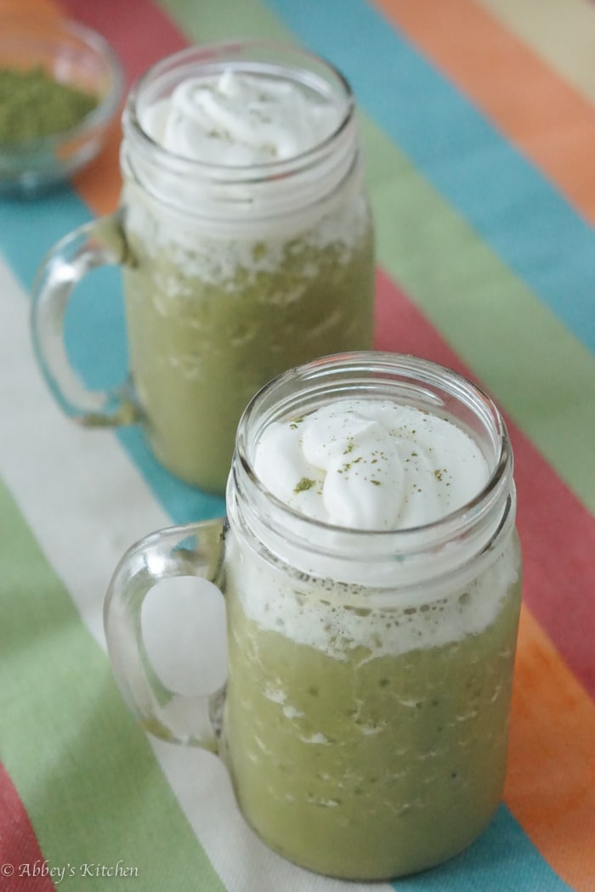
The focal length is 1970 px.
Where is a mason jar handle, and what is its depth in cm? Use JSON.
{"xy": [128, 631], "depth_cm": 55.6}
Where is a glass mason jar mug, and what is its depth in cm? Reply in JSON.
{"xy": [347, 640], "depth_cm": 49.7}
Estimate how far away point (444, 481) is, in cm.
51.0
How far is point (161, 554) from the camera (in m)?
0.53
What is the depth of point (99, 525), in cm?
67.6
